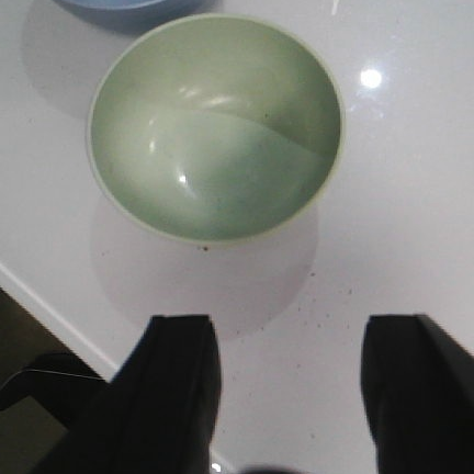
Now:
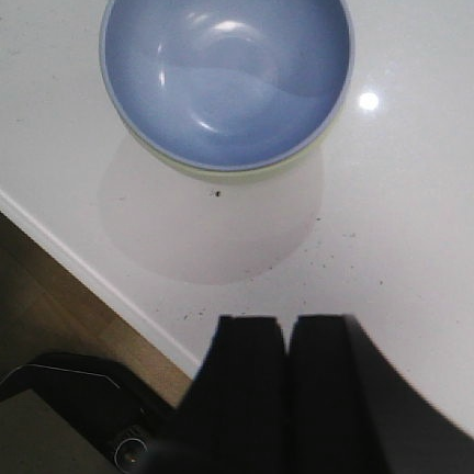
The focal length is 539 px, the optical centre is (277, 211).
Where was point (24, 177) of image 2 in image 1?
[2, 230]
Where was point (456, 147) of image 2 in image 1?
[459, 193]
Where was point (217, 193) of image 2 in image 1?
[205, 248]
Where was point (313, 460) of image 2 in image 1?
on the gripper
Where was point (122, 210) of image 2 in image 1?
[105, 266]
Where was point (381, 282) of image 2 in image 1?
hidden
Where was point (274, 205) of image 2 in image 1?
[266, 259]
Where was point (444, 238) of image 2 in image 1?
[446, 294]
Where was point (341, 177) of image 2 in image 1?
[337, 227]
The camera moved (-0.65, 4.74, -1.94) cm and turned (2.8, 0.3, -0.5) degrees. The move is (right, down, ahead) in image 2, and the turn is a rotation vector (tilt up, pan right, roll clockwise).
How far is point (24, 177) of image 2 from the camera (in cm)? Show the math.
Same point in image 1: (2, 230)
Lens distortion: small
With the camera's turn undone = (2, 230) rotated by (-2.8, -0.3, 0.5) degrees = (-3, 254)
Parallax in y = 254 − 177 = 77 px
Pixels from centre = 254 − 211 = 43 px
Depth = (focal length × move down − pixels from centre × move ahead) ÷ parallax = (539 × 4.74 − 43 × (-1.94)) ÷ 77 = (2554.86 − (-83.42)) ÷ 77 = 2638.28 ÷ 77 = 34.3 cm
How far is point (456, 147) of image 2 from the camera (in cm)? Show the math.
Same point in image 1: (459, 193)
Lens distortion: small
With the camera's turn undone = (459, 193) rotated by (-2.8, -0.3, 0.5) degrees = (456, 221)
Parallax in y = 221 − 147 = 74 px
Pixels from centre = 221 − 211 = 10 px
Depth = (focal length × move down − pixels from centre × move ahead) ÷ parallax = (539 × 4.74 − 10 × (-1.94)) ÷ 74 = (2554.86 − (-19.4)) ÷ 74 = 2574.26 ÷ 74 = 34.8 cm
